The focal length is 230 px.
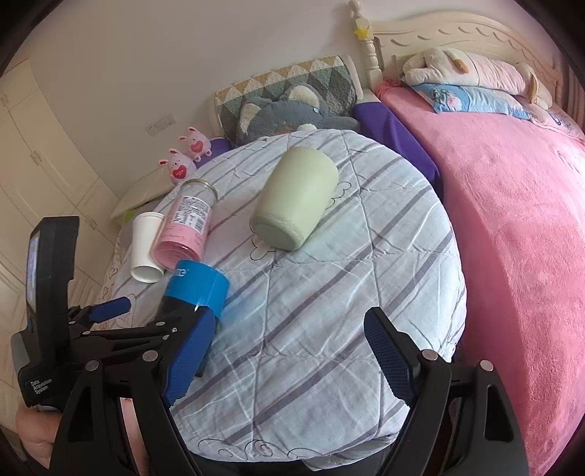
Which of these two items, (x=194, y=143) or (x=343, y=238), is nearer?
(x=343, y=238)

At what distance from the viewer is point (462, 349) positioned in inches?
14.44

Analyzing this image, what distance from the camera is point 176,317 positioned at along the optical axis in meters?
0.157

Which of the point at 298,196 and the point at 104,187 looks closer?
the point at 298,196

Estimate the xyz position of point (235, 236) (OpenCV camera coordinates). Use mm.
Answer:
(-71, -20, 301)

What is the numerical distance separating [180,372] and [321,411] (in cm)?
12.8

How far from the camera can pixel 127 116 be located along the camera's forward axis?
3.459ft

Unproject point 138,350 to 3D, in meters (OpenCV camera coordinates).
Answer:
(-0.089, 0.059, 0.103)

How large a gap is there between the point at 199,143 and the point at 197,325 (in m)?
0.992

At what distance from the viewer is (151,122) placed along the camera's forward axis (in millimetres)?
1122

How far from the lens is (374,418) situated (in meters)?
0.129

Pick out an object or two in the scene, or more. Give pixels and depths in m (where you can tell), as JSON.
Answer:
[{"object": "pink bed", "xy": [518, 220]}, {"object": "green cup", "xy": [295, 201], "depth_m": 0.219}, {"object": "jar", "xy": [186, 226], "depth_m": 0.265}, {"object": "blue cup", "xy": [197, 286], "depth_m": 0.201}]

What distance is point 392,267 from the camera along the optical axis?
198 mm

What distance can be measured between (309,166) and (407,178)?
140 millimetres

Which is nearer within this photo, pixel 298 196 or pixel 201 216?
pixel 298 196

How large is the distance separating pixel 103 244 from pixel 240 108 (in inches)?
65.31

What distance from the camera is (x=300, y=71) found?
31.38 inches

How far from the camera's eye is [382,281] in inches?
7.65
